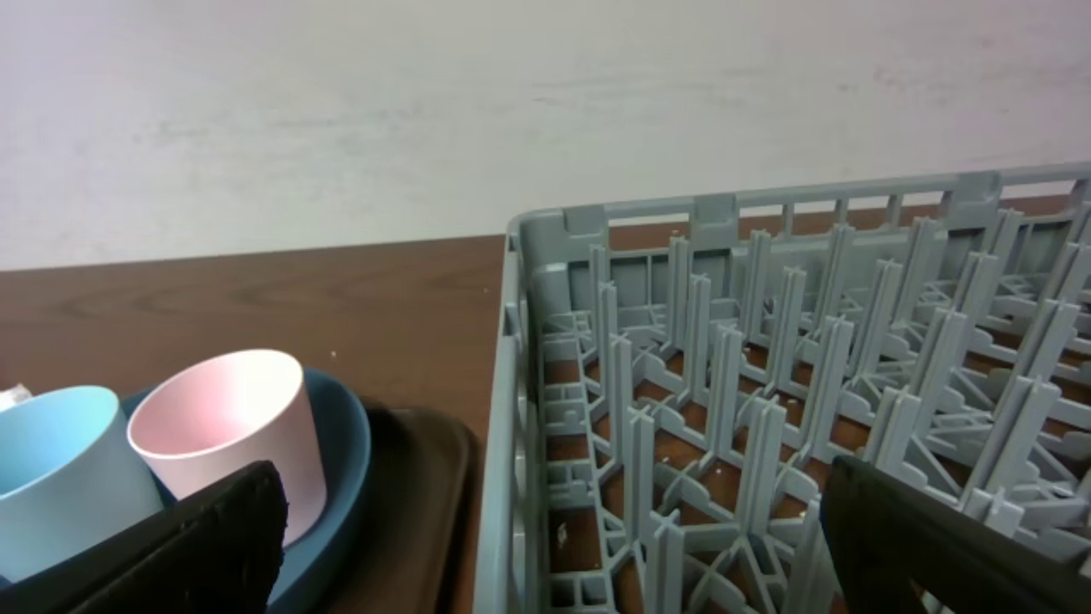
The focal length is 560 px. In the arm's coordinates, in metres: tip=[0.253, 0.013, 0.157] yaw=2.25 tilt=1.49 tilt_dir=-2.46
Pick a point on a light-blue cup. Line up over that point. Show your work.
Light-blue cup: at (77, 486)
Spot straight below the gripper: below the picture
Offset right in the picture ~ -0.205 m
Offset up in the picture ~ 0.098 m
Picture right, in the arm's axes = (cos(yaw), sin(yaw)) = (cos(2.25), sin(2.25)) = (-0.628, 0.778)
Picture up, in the arm's axes = (-sin(yaw), cos(yaw)) = (-0.778, -0.628)
Move = offset right * picture right + offset up * picture up = -0.205 * (-0.628, 0.778) + 0.098 * (-0.778, -0.628) = (0.052, -0.221) m
Target = tip + move = (0.253, 0.013) + (0.052, -0.221) = (0.305, -0.208) m
Length of the move = sqrt(0.052**2 + (-0.221)**2) = 0.227 m
Lined up to begin with (within 0.02 m)? 0.227 >= 0.02, so no
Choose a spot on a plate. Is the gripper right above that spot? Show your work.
Plate: at (350, 435)
Spot straight below the gripper: below the picture
Offset right in the picture ~ -0.119 m
Offset up in the picture ~ 0.164 m
Picture right, in the arm's axes = (cos(yaw), sin(yaw)) = (cos(2.25), sin(2.25)) = (-0.628, 0.778)
Picture up, in the arm's axes = (-sin(yaw), cos(yaw)) = (-0.778, -0.628)
Move = offset right * picture right + offset up * picture up = -0.119 * (-0.628, 0.778) + 0.164 * (-0.778, -0.628) = (-0.053, -0.196) m
Target = tip + move = (0.253, 0.013) + (-0.053, -0.196) = (0.200, -0.183) m
Length of the move = sqrt((-0.053)**2 + (-0.196)**2) = 0.203 m
Lined up (within 0.02 m)? 0.203 >= 0.02, so no
